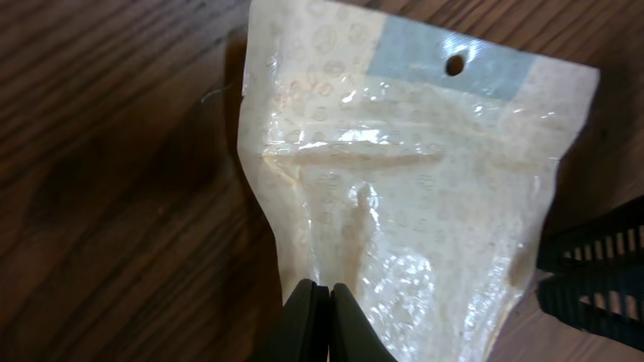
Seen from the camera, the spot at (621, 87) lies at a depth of 7.0 inches.
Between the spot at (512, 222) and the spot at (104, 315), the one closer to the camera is the spot at (104, 315).
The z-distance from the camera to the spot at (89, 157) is 4.2 inches.
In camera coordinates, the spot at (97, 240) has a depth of 4.5 inches.
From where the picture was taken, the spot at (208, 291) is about 5.3 inches away.
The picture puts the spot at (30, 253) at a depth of 4.3 inches.
